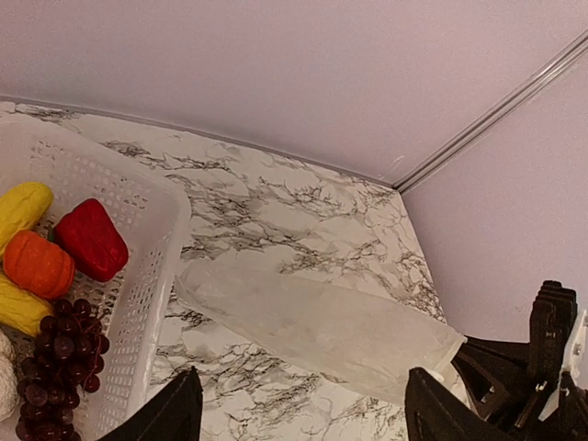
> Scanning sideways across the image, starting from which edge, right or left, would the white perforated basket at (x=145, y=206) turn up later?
right
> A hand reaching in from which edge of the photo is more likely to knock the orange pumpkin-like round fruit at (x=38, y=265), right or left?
left
